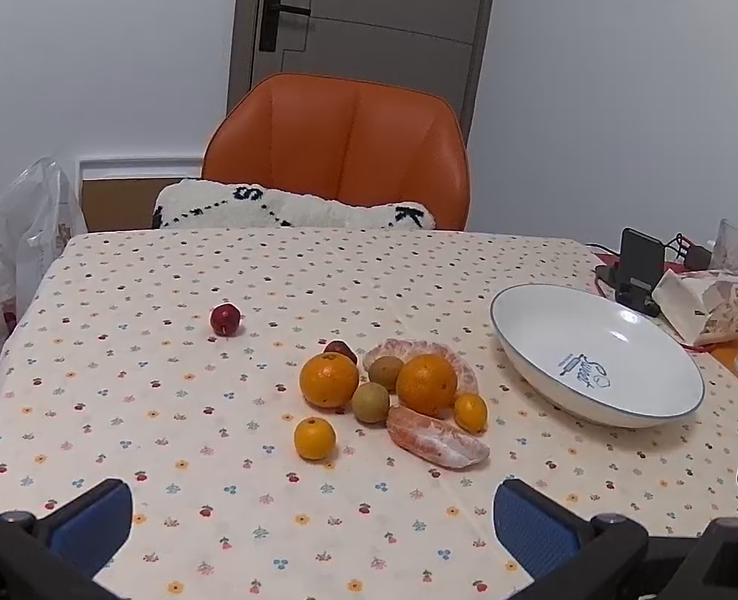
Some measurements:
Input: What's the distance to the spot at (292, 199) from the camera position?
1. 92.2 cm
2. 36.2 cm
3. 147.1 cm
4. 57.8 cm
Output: 1.
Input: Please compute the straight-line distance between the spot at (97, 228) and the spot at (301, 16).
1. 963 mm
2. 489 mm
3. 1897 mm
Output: 1.
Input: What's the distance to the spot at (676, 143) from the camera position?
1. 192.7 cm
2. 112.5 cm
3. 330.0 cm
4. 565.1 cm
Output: 2.
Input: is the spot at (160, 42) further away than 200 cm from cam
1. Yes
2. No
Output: 2.
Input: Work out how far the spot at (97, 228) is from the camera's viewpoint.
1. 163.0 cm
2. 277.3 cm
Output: 1.
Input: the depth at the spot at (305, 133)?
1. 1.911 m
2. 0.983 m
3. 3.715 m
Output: 2.
